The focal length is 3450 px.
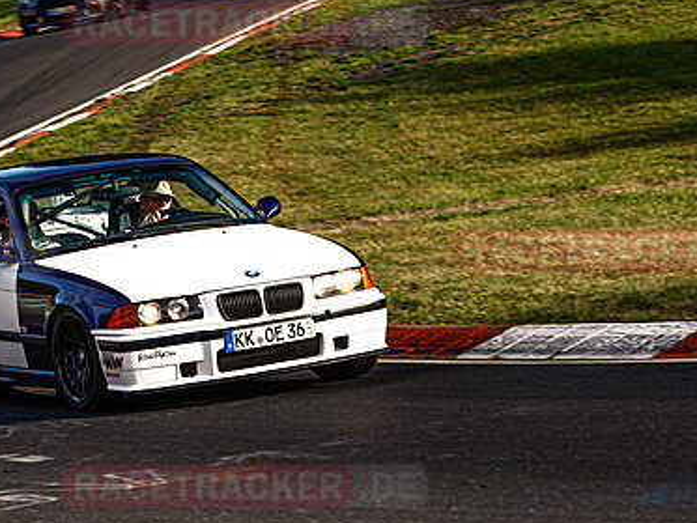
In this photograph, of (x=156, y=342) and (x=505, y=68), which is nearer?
(x=156, y=342)

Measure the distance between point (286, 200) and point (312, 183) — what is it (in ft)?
3.98

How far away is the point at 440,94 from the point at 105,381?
2400cm

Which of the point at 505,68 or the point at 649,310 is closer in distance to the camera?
the point at 649,310

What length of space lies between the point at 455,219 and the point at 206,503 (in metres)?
18.1

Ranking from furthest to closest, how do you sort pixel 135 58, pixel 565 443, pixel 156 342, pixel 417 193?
1. pixel 135 58
2. pixel 417 193
3. pixel 156 342
4. pixel 565 443

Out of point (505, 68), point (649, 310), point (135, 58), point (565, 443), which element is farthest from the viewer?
point (135, 58)

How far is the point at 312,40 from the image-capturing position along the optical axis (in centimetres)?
5148

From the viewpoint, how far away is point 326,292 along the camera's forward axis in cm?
2005

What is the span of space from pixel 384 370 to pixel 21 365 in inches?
87.9

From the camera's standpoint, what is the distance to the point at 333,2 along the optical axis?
56596 millimetres

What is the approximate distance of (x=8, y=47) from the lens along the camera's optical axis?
6227 centimetres

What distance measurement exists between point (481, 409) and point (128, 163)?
5.64 meters

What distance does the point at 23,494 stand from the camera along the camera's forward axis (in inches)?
597

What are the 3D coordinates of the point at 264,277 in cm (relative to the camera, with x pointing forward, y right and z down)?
(1976, -48, 9)

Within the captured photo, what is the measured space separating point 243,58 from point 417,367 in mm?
29969

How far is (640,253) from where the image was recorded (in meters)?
26.8

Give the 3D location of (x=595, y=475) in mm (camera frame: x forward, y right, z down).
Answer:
(13752, 980, 850)

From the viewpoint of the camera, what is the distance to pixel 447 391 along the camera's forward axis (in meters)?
18.9

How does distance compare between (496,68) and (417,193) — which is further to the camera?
(496,68)

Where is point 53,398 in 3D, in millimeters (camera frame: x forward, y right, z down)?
(22134, -1896, 882)

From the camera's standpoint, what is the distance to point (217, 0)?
65511mm

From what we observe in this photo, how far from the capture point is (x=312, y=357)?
19.9 m
